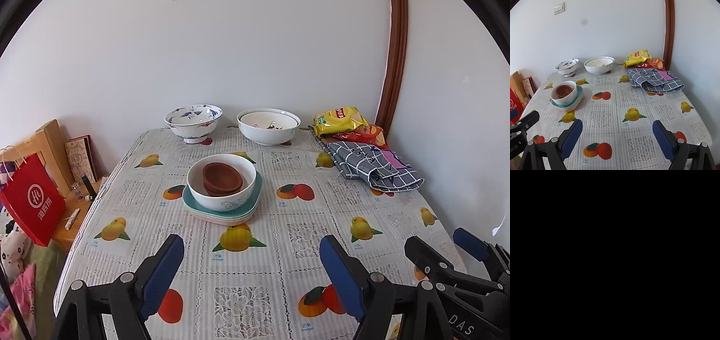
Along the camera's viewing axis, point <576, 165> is 17.4 cm out.
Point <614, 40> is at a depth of 64.4 cm.
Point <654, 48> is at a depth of 68.5 cm.
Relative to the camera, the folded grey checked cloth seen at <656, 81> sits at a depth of 44.7 cm.
